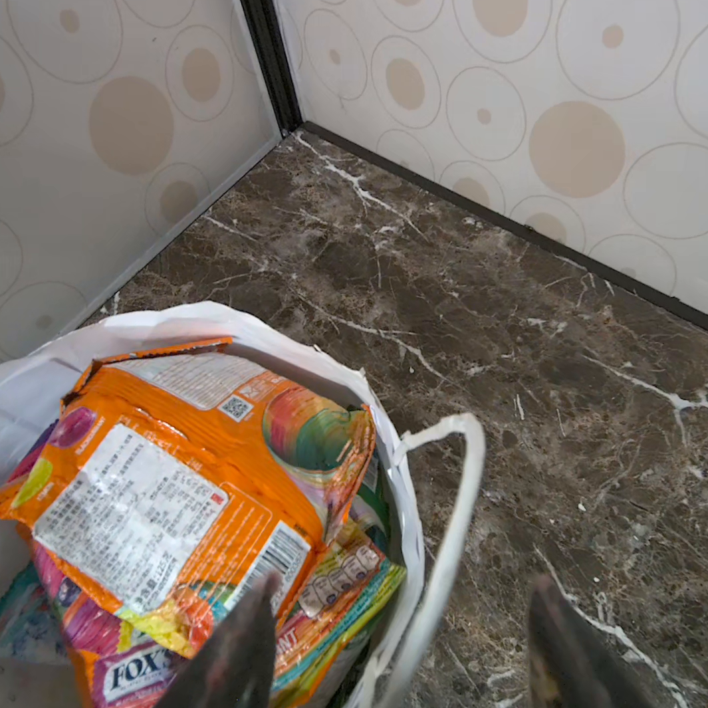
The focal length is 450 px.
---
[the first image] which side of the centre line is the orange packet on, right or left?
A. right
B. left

B.

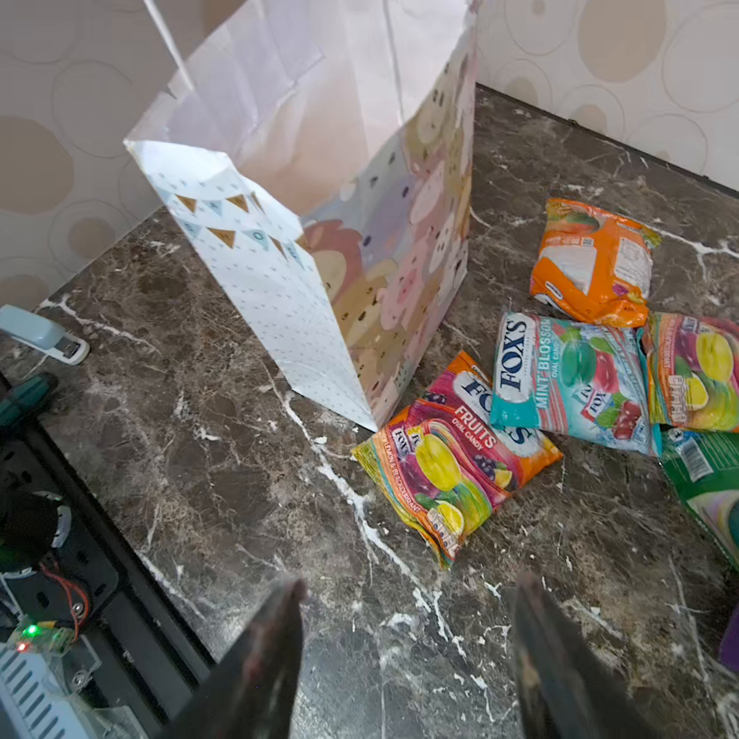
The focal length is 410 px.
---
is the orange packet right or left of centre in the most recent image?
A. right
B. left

A.

